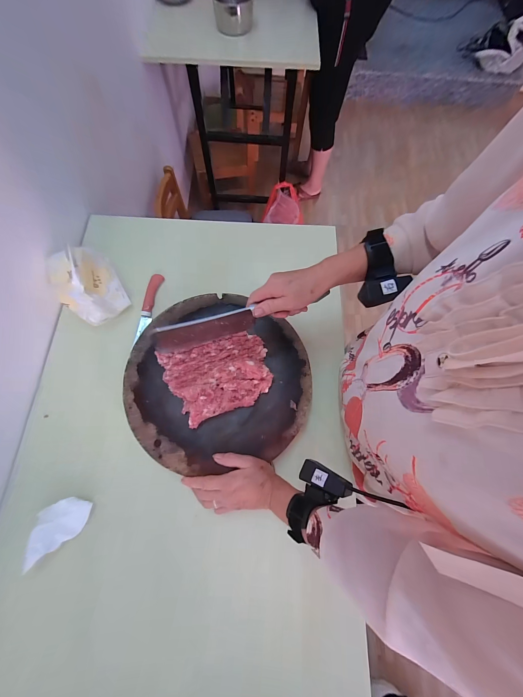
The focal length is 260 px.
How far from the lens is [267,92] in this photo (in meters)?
1.01

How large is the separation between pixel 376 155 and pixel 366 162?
0.08 m

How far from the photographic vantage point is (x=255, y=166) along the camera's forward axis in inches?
56.77

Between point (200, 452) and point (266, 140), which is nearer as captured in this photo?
point (200, 452)

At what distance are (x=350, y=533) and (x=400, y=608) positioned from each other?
0.08 m

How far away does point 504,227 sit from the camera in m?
0.18

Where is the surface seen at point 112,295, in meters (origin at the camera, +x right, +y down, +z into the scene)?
(-0.303, -0.108, 0.522)

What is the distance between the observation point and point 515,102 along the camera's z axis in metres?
1.61

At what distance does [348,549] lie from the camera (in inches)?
10.91

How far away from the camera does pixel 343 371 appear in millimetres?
439

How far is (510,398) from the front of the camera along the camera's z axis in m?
0.15

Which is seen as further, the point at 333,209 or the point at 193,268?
the point at 333,209

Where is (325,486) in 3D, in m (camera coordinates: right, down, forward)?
(0.089, 0.191, 0.355)

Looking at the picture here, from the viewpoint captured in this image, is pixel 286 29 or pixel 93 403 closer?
pixel 93 403

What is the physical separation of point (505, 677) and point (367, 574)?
117 mm

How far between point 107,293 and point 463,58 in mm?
2555

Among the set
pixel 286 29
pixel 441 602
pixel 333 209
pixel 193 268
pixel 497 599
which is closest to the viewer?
pixel 497 599

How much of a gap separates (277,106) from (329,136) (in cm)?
40.4

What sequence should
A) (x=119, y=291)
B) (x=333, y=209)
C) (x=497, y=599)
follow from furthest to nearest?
(x=333, y=209)
(x=119, y=291)
(x=497, y=599)

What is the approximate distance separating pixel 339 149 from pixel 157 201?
1.42m

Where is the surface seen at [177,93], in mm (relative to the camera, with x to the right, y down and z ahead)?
(-365, -1105, 1112)

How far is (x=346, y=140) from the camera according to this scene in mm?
1680

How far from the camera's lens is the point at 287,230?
59.9 centimetres
